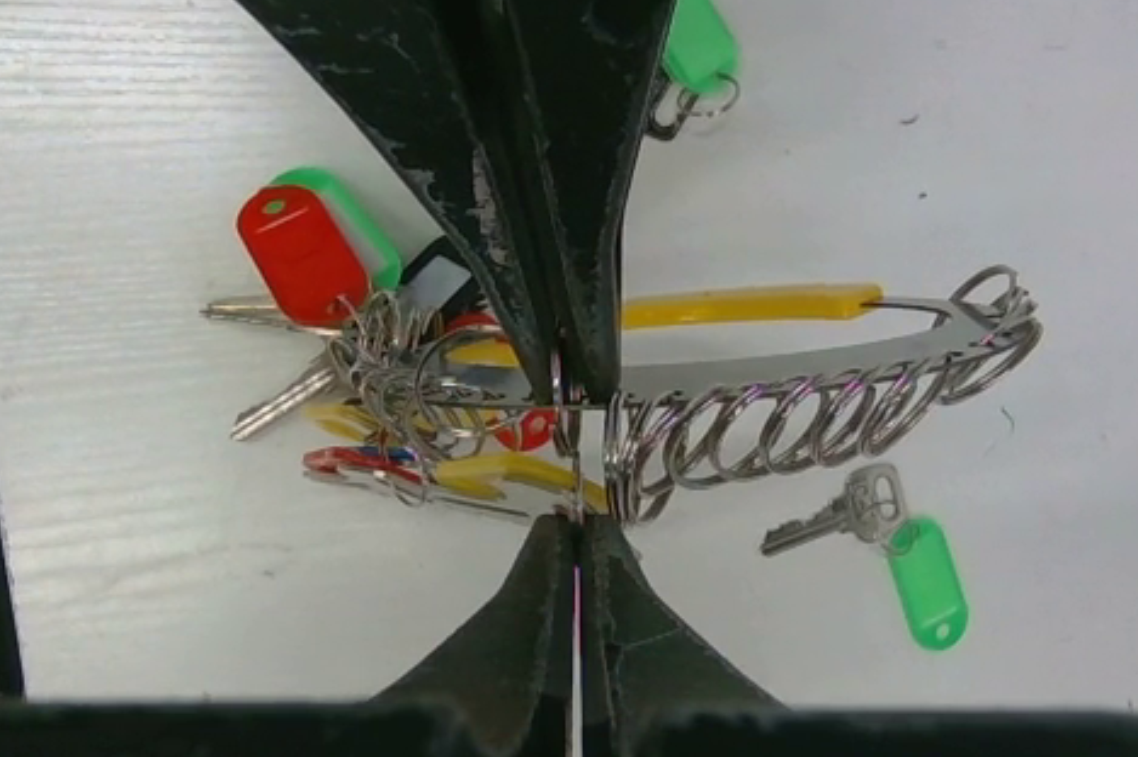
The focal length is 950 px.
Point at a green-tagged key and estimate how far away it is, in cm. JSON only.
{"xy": [379, 253], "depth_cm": 24.4}
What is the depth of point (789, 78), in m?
0.283
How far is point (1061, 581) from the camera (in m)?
0.333
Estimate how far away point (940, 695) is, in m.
0.324
